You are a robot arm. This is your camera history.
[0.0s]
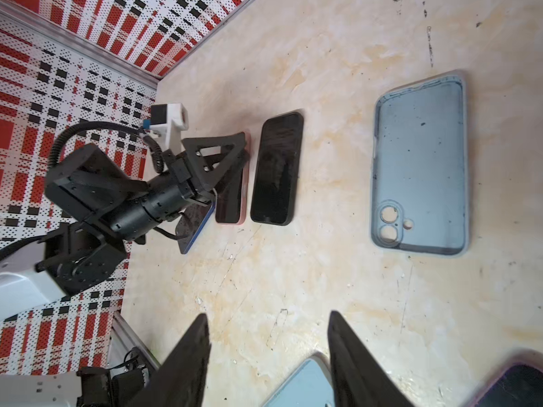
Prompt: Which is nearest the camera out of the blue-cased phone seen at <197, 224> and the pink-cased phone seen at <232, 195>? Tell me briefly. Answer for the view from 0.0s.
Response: The pink-cased phone is closest.

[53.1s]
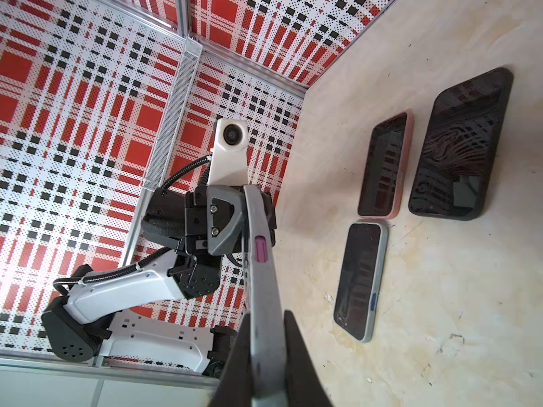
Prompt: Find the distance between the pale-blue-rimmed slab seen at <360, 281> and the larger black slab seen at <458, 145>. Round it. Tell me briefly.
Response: 0.19 meters

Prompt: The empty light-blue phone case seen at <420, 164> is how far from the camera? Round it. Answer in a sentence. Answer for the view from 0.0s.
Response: The camera is 0.21 meters from the empty light-blue phone case seen at <420, 164>.

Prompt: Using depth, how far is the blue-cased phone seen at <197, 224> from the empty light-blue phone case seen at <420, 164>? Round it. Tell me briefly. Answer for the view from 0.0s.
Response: Around 0.38 meters.

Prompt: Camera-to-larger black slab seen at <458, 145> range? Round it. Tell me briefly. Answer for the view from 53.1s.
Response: The depth is 0.25 meters.

